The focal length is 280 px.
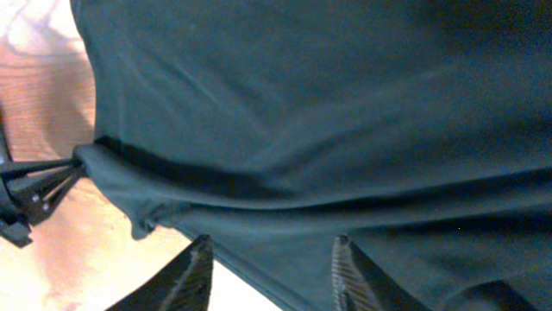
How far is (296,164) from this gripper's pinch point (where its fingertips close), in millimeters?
161

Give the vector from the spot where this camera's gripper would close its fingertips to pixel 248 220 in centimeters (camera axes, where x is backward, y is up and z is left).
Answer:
(-19.3, -3.3, 2.5)

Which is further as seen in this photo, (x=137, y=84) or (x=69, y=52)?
(x=69, y=52)

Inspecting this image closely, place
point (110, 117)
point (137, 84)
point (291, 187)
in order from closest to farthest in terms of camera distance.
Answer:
point (291, 187)
point (137, 84)
point (110, 117)

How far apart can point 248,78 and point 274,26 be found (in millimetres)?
50

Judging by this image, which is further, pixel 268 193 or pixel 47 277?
pixel 47 277

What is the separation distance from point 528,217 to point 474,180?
0.039 meters

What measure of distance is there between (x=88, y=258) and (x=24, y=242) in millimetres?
132

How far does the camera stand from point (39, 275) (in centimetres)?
52.8

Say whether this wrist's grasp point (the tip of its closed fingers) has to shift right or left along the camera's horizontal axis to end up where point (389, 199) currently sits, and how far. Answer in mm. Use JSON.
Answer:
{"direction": "right", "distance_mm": 93}

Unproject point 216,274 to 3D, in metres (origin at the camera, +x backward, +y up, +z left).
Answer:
(-0.322, -0.139, 0.066)

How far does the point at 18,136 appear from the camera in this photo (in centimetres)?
46.1

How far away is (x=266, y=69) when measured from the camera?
0.813 ft

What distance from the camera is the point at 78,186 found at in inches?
16.26

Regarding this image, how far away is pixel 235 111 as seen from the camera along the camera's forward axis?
0.884ft

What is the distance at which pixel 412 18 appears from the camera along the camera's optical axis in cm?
19.3

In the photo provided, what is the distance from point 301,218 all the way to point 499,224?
14.9 cm

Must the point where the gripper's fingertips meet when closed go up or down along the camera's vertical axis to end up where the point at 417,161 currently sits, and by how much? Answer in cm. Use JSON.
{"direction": "up", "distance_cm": 3.0}

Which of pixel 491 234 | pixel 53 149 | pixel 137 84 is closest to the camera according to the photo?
pixel 491 234

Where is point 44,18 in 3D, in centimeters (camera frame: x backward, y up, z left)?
(-37.1, 18.1, 30.6)

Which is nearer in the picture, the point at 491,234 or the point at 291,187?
the point at 491,234

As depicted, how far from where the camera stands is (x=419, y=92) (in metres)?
0.200

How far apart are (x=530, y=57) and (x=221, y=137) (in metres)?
0.243

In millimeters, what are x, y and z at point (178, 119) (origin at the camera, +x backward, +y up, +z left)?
(-303, 37, 103)

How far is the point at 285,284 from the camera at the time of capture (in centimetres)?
28.2

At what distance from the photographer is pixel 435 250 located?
0.215 metres

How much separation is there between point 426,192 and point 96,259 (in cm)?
46.8
